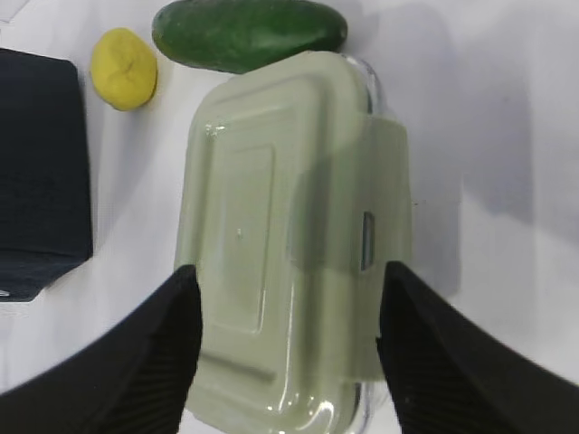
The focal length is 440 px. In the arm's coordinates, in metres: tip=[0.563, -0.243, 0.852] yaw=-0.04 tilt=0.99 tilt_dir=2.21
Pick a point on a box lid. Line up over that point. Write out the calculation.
Box lid: pixel (289, 262)
Going straight down, the gripper lands at: (337, 297)
Offset right in the image ≈ -0.018 m
Offset up in the image ≈ 0.012 m
Image right, in the arm's axes = (cos(yaw), sin(yaw)) = (cos(-0.04), sin(-0.04)) = (0.999, -0.040)
Image up, in the arm's axes = (-sin(yaw), cos(yaw)) = (0.040, 0.999)
Move = offset right × image right + offset up × image up = -0.018 × (0.999, -0.040) + 0.012 × (0.040, 0.999) = (-0.018, 0.013) m
New position = tip + move = (0.563, -0.243) + (-0.018, 0.013) = (0.545, -0.230) m
Length of the move = √((-0.018)² + 0.013²) = 0.022 m
Lined up to begin with (within 0.02 m)? 0.022 ≥ 0.02, so no
